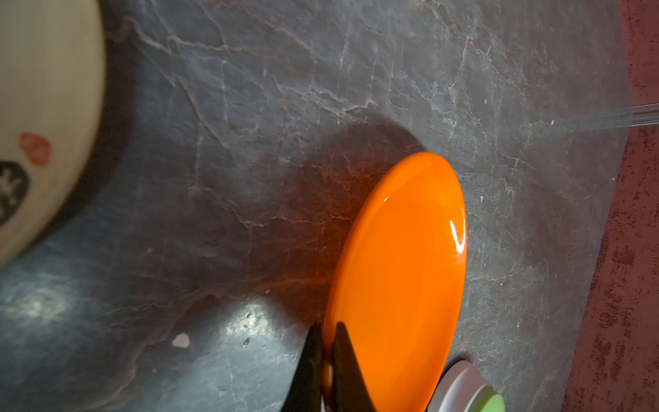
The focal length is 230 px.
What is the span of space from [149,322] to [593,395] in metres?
0.858

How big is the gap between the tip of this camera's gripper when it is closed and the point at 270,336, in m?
0.035

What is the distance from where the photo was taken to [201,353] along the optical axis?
97 millimetres

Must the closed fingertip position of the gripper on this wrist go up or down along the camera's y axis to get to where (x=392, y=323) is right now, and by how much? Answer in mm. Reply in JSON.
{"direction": "down", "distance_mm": 20}

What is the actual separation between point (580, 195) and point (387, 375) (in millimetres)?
481

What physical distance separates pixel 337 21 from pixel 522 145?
9.73 inches

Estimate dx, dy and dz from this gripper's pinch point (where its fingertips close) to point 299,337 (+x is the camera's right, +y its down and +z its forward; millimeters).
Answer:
(-14, 15, 30)

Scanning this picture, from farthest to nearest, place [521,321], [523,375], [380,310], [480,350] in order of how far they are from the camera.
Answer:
[523,375] > [521,321] > [480,350] > [380,310]

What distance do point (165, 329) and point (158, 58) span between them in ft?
0.307

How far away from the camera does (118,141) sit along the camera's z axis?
0.079 metres

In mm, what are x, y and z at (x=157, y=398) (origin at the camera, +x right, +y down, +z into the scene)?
(-66, 71, 90)

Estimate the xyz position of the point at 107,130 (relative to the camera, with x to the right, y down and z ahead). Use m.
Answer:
(-0.073, -0.023, 0.077)

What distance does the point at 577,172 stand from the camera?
1.217ft

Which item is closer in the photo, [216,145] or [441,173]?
[216,145]

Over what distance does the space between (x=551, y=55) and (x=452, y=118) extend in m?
0.206

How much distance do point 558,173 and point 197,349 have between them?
449 mm

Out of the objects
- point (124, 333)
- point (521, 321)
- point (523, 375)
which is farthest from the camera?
point (523, 375)

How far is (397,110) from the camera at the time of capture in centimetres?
14.6

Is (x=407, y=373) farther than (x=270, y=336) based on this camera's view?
Yes

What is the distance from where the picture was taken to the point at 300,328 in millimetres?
124

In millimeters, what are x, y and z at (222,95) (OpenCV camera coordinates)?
(-42, -41, 94)

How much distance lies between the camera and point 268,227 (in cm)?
11.0

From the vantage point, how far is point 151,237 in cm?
8.5

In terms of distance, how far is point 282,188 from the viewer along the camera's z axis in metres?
0.112

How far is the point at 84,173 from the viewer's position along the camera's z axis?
75 mm

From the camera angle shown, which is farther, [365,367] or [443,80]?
[443,80]

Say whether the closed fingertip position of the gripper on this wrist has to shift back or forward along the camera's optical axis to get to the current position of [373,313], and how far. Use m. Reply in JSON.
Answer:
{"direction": "forward", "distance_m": 0.042}
